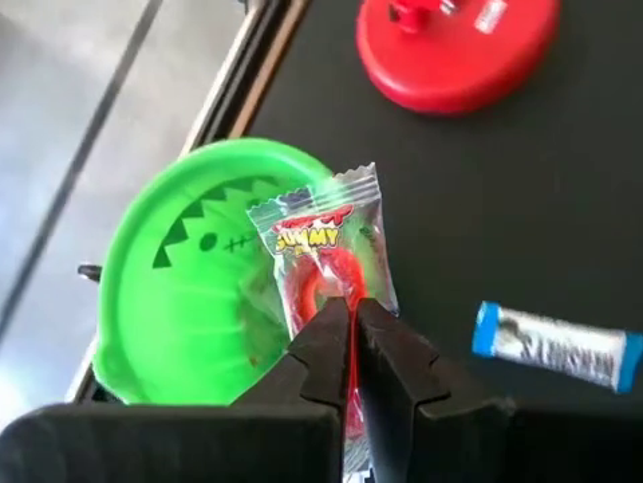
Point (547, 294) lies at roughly twenty-nine centimetres from the camera.
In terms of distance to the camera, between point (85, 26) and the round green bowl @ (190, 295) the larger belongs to point (85, 26).
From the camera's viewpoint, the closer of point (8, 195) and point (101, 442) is point (101, 442).
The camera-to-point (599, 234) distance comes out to twenty-nine centimetres.
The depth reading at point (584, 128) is thirty-one centimetres.
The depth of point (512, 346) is twenty-nine centimetres.
